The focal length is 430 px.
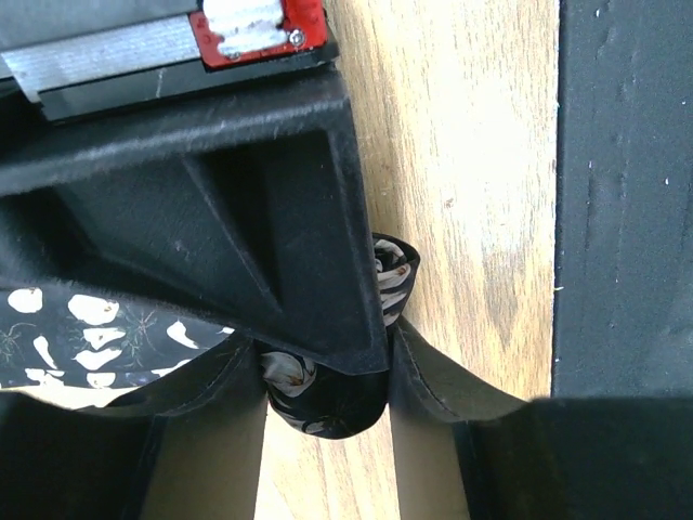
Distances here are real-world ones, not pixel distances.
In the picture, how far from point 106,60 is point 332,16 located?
7.6 cm

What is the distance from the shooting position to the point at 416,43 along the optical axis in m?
0.119

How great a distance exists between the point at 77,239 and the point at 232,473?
52 mm

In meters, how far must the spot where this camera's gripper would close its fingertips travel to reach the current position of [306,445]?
0.068

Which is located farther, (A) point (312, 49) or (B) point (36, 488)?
(A) point (312, 49)

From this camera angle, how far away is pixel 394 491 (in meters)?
0.063

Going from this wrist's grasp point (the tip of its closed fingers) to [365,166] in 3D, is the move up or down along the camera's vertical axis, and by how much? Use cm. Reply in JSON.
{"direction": "up", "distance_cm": 5.0}

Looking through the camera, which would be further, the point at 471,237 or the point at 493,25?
the point at 471,237

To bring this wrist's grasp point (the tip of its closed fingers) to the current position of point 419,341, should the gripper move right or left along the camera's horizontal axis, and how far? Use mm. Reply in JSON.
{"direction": "right", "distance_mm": 24}

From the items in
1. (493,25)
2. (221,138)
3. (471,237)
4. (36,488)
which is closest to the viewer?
(36,488)

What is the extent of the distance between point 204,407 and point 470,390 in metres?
0.046

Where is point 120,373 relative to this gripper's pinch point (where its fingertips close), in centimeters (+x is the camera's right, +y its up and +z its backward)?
(-8.0, -2.2, -1.0)

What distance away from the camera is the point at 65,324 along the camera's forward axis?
147 millimetres

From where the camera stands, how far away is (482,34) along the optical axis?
117 millimetres

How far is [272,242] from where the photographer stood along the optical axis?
0.083 m

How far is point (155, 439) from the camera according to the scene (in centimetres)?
4.7

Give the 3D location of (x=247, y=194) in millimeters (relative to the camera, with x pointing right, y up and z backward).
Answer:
(-18, 13, -75)

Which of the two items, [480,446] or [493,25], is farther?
[493,25]

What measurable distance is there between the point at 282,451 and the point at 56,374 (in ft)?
0.362

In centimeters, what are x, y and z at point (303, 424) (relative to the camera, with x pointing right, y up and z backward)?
(-1.3, -4.5, -12.0)

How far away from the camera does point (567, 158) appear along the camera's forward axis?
0.422 feet

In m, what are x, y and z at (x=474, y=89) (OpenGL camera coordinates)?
(0.036, 0.051, -0.122)

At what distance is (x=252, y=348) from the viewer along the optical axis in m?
0.106

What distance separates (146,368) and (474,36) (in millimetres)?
156

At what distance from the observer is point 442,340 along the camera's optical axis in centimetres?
15.6

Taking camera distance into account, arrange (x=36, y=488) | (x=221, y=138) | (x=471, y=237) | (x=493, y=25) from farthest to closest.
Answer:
(x=471, y=237) > (x=493, y=25) > (x=221, y=138) > (x=36, y=488)
